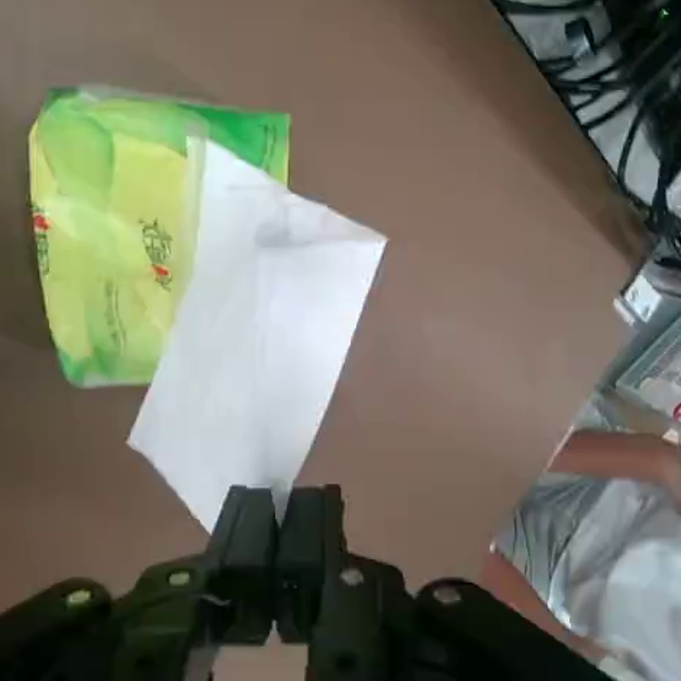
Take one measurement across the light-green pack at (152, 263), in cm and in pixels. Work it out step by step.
Physical span ~ 12.3 cm
Endpoints: (145, 384), (162, 99)
Apparent span = sqrt((162 - 145)**2 + (384 - 99)**2) = 286 px
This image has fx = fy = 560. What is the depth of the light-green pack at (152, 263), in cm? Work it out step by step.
Distance = focal length * physical span / apparent span = 560 * 12.3 / 286 = 24.1 cm
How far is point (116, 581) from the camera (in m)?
0.356
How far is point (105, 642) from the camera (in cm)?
8.8
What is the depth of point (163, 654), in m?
0.081
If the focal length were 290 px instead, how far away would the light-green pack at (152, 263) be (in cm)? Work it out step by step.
Distance = focal length * physical span / apparent span = 290 * 12.3 / 286 = 12.5 cm
